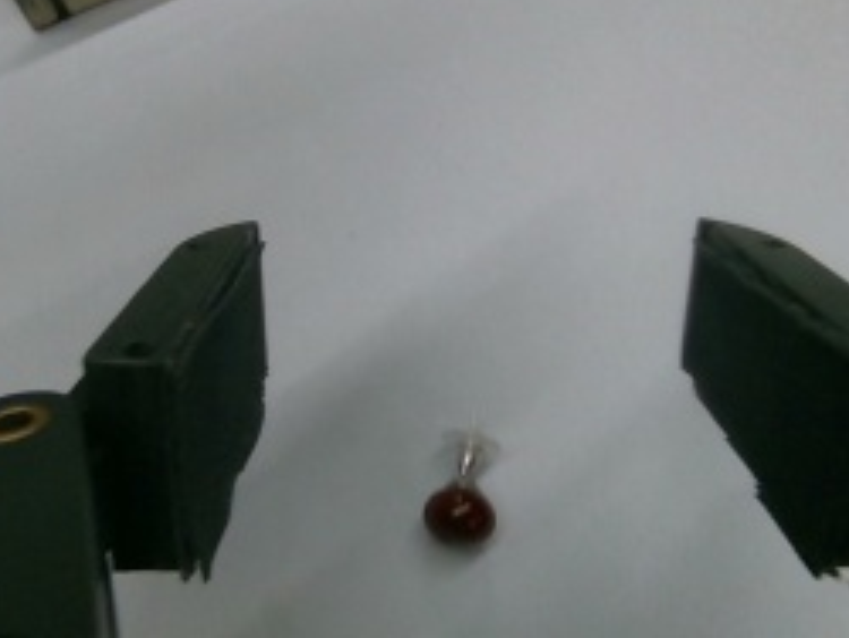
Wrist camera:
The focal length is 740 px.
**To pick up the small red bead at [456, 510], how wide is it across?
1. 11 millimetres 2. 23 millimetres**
1

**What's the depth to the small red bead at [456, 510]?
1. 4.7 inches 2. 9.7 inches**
1

